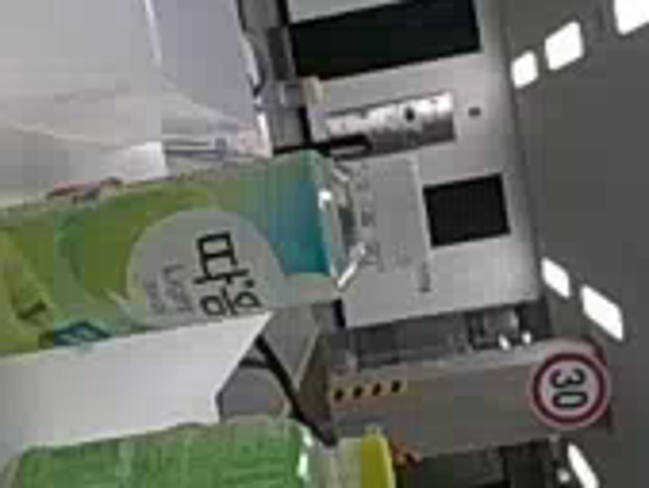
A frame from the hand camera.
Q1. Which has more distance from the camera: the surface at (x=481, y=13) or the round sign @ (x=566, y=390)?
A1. The surface at (x=481, y=13), I'd say.

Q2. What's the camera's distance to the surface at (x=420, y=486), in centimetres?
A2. Around 1303.7 cm.

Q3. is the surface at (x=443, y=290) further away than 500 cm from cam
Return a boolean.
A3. True

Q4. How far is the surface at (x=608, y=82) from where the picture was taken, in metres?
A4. Its depth is about 6.471 m.

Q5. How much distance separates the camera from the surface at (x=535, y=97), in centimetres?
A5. Close to 945.7 cm.

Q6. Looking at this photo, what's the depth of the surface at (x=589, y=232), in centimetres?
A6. Roughly 784.5 cm.

